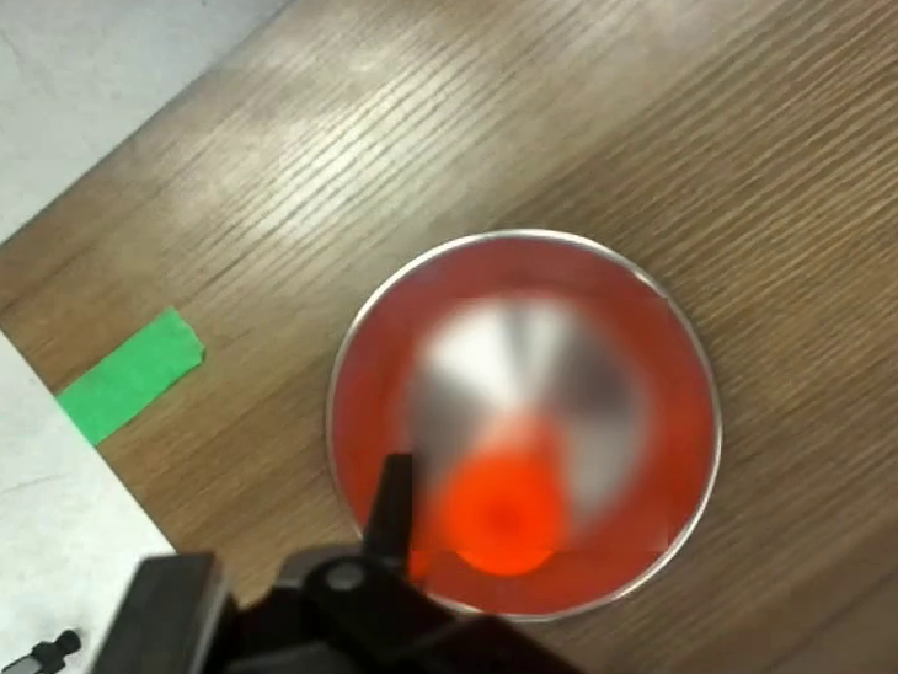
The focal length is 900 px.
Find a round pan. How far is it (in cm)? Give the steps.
Pixel: (673, 351)
Endpoints: (383, 285), (669, 560)
Span in the image = √((669 − 383)² + (560 − 285)²) = 397 px
Real span ≈ 14.0 cm
Depth = focal length × real span ÷ span in the image = 900 × 14.0 ÷ 397 = 31.7 cm
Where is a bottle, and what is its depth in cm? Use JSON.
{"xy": [503, 513], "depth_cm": 33.8}
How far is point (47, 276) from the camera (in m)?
0.344
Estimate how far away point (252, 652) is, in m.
0.110
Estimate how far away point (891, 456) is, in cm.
33.0
